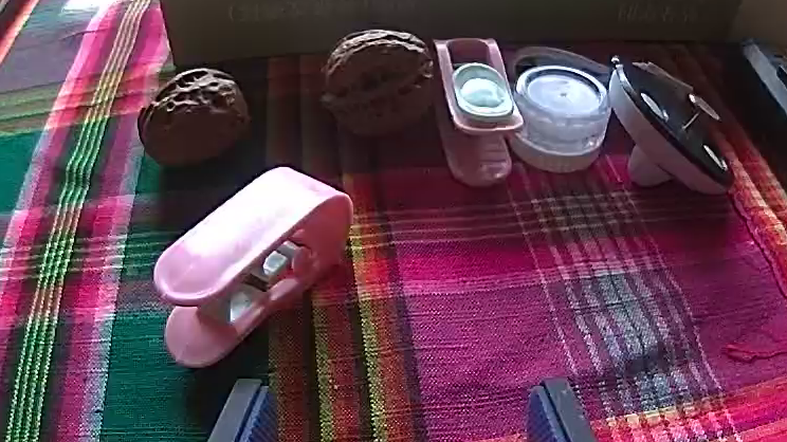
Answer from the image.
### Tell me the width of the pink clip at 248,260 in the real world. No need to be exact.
25 millimetres.

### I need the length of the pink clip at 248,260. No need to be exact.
46 millimetres.

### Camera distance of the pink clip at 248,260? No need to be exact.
121 millimetres.

